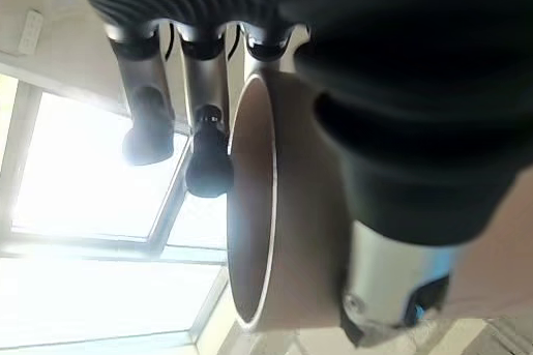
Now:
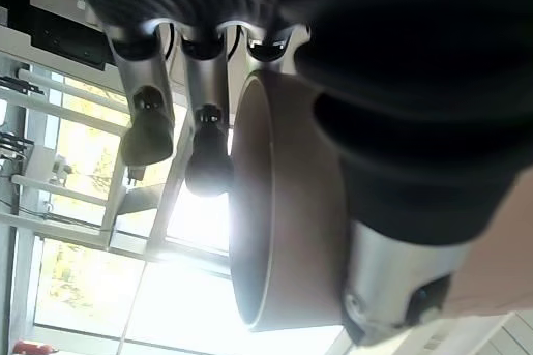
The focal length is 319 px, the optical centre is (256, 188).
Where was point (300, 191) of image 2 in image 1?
moved
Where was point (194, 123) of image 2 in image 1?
on the gripper
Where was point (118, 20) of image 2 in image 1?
on the gripper
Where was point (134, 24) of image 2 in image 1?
on the gripper
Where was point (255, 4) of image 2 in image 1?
on the gripper
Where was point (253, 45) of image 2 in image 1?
on the gripper
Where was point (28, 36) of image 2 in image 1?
out of view
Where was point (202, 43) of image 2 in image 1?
on the gripper
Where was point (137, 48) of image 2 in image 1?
on the gripper
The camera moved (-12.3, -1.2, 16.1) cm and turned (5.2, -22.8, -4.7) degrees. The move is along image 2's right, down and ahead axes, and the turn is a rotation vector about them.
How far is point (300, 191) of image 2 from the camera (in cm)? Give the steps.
In image 1: it moved, so can't triangulate
Estimated depth: about 9.2 cm
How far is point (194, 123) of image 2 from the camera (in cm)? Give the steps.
In image 1: it moves with the camera, so can't triangulate
Estimated depth: about 13.5 cm
